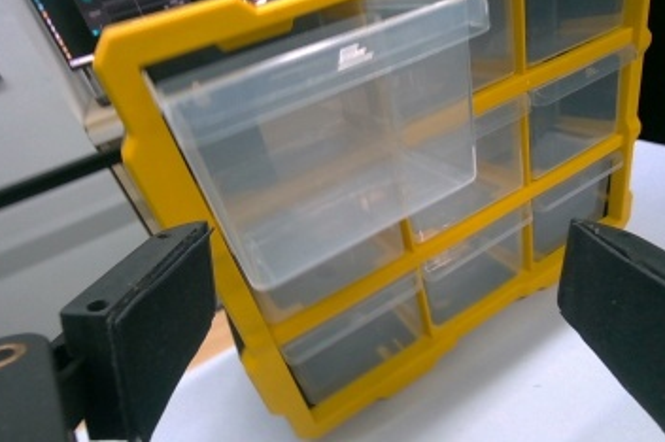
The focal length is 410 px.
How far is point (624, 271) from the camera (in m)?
0.076
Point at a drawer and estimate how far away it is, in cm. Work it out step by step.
Location: (322, 152)
Edges: (204, 192), (468, 60)
Size in pixels = √((468 - 204)² + (192 - 60)²) = 295 px
True size ≈ 11.2 cm
Distance from the camera = focal length × true size / size in pixels = 410 × 11.2 / 295 = 15.6 cm
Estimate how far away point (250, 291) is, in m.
0.250
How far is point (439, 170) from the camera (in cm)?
17.9
